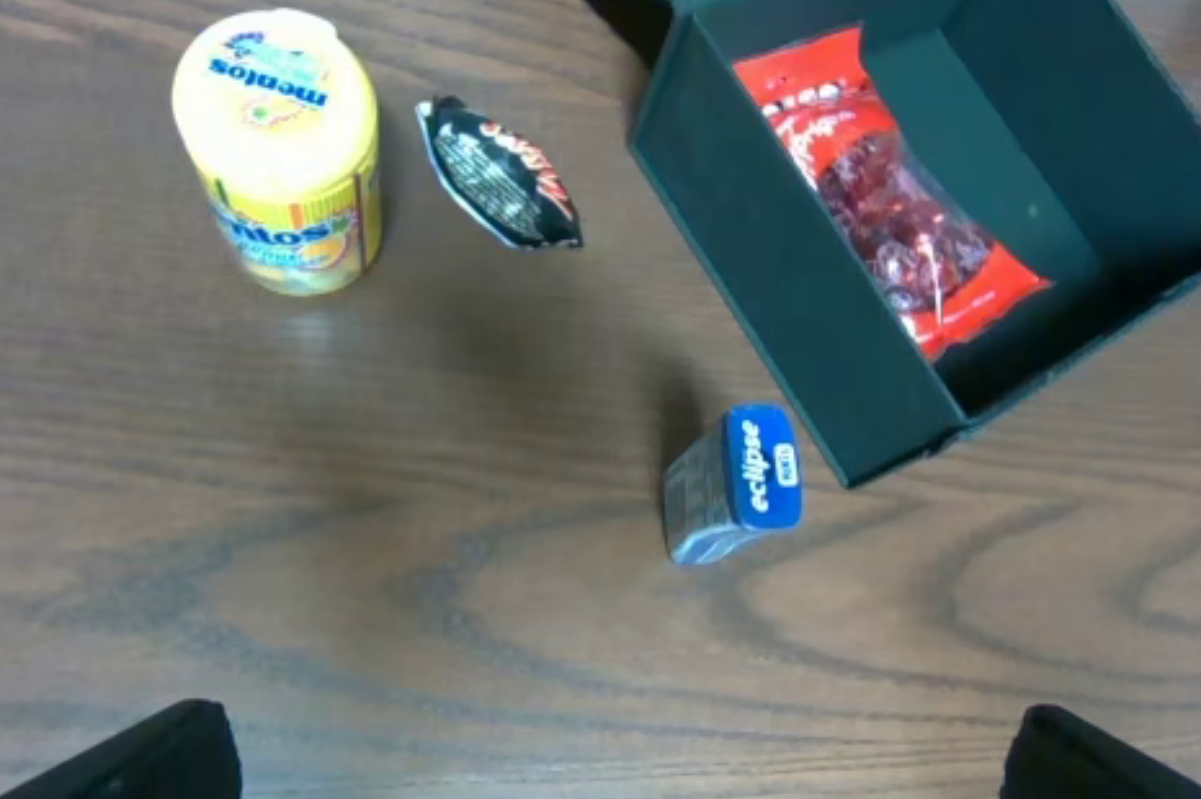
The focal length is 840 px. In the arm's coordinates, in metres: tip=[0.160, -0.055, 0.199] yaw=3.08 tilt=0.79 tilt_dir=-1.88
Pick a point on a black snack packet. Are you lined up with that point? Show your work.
Black snack packet: pixel (496, 171)
Where the gripper would land if lowered vertically: (460, 722)
Offset right in the picture ≈ -0.001 m
Offset up in the picture ≈ 0.208 m
Picture right, in the arm's axes = (cos(yaw), sin(yaw)) = (cos(3.08), sin(3.08)) = (-0.998, 0.062)
Picture up, in the arm's axes = (-sin(yaw), cos(yaw)) = (-0.062, -0.998)
Move = offset right × picture right + offset up × picture up = -0.001 × (-0.998, 0.062) + 0.208 × (-0.062, -0.998) = (-0.012, -0.208) m
Target = tip + move = (0.160, -0.055) + (-0.012, -0.208) = (0.148, -0.263) m
Distance to move = √((-0.012)² + (-0.208)²) = 0.208 m
Lined up (within 0.02 m)? 0.208 ≥ 0.02, so no
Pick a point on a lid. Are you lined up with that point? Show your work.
Lid: pixel (274, 91)
Where the gripper would land if lowered vertically: (460, 722)
Offset right in the picture ≈ -0.071 m
Offset up in the picture ≈ 0.171 m
Picture right, in the arm's axes = (cos(yaw), sin(yaw)) = (cos(3.08), sin(3.08)) = (-0.998, 0.062)
Picture up, in the arm's axes = (-sin(yaw), cos(yaw)) = (-0.062, -0.998)
Move = offset right × picture right + offset up × picture up = -0.071 × (-0.998, 0.062) + 0.171 × (-0.062, -0.998) = (0.060, -0.175) m
Target = tip + move = (0.160, -0.055) + (0.060, -0.175) = (0.220, -0.230) m
Distance to move = √(0.060² + (-0.175)²) = 0.185 m
Lined up (within 0.02 m)? 0.185 ≥ 0.02, so no
